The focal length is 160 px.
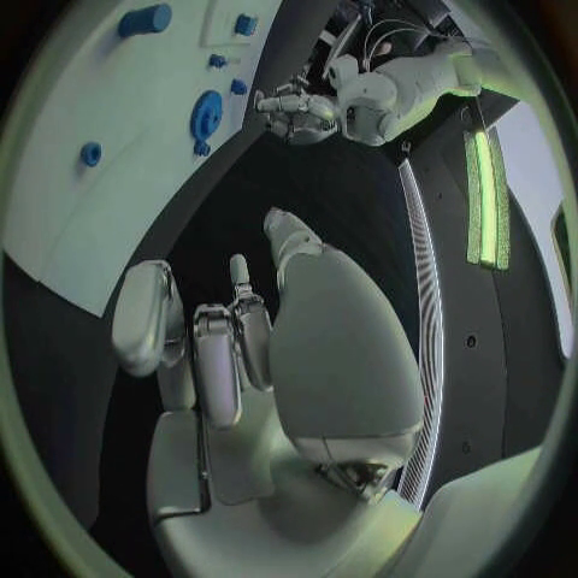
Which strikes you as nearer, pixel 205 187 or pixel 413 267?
pixel 205 187

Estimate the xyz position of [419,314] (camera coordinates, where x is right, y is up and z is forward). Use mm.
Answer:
(1183, -186, 1120)

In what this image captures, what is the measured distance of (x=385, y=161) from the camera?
173.5 cm

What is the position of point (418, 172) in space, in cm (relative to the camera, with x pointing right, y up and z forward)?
(185.8, 128.9, 156.6)

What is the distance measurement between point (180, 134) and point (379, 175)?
1985 mm

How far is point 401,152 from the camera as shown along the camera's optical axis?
184.6cm

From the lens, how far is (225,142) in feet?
0.91

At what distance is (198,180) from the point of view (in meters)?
0.26

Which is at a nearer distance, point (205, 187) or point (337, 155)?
point (205, 187)

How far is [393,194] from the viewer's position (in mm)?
1479

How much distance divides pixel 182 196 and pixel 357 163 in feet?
5.32

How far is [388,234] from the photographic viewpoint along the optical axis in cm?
117.6

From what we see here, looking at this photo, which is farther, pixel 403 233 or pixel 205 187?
pixel 403 233

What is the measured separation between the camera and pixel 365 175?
129.6 cm

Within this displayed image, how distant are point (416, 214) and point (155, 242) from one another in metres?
2.23

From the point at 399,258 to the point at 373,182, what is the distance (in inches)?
26.15

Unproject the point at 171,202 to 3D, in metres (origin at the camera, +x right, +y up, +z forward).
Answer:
(-0.180, 0.109, 0.207)

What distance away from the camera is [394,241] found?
119.3 cm

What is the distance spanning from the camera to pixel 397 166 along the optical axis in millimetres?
1958

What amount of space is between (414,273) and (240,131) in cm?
163.4

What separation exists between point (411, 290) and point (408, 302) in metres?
0.12
